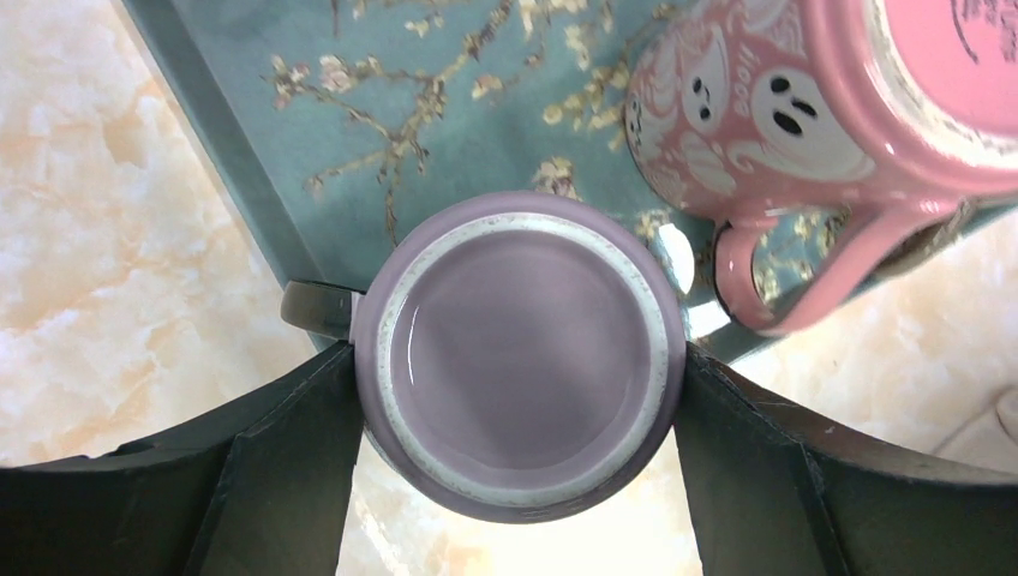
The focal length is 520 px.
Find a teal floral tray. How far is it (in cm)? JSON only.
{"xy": [397, 108], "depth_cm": 20.4}
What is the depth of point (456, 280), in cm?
12.2
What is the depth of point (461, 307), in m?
0.12
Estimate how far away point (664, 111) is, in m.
0.18
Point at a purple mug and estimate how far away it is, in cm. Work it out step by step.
Location: (519, 353)
Opposite edges: (422, 492), (617, 224)
Apparent size = √((617 − 422)² + (492 − 224)²) = 331 px
True size ≈ 7.7 cm
Depth = focal length × true size / apparent size = 520 × 7.7 / 331 = 12.1 cm
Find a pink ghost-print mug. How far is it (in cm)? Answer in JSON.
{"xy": [816, 120], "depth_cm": 11.9}
